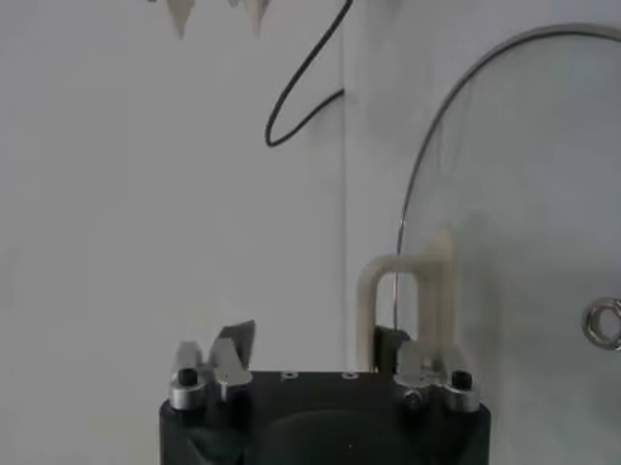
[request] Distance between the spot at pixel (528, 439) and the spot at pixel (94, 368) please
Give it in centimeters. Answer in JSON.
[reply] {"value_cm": 54.4}
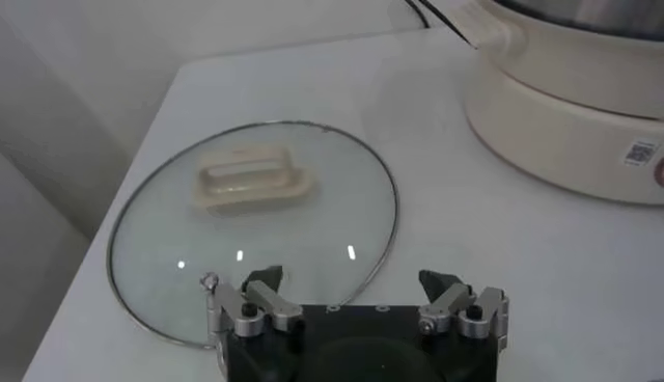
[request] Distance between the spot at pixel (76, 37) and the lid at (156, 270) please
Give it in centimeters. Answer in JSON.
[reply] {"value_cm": 50.7}
